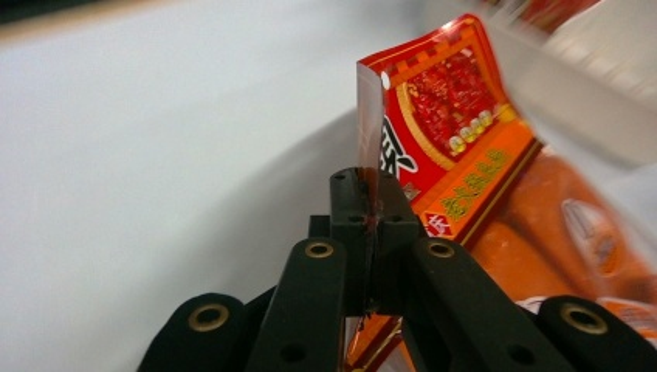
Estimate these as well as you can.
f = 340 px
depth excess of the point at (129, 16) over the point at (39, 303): 0.129 m
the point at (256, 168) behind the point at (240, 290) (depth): 0.043 m
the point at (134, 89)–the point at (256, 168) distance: 0.105 m
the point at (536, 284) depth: 0.174 m
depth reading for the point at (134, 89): 0.223 m
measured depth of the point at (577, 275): 0.179 m
